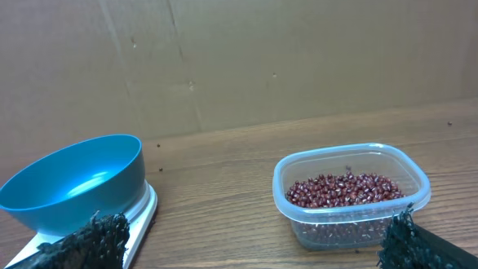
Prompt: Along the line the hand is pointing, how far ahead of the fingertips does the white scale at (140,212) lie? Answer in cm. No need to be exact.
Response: 21

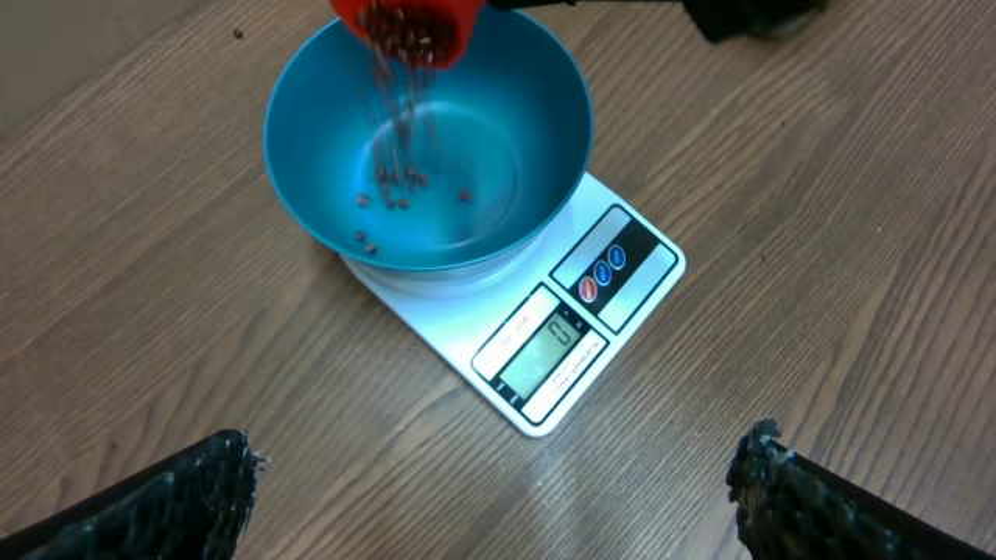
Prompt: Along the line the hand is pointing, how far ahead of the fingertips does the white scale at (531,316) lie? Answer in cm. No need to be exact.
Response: 19

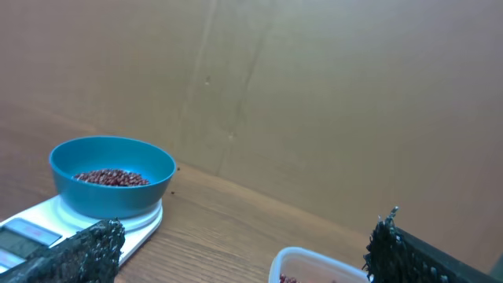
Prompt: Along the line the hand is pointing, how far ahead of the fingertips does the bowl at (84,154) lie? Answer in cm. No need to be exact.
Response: 29

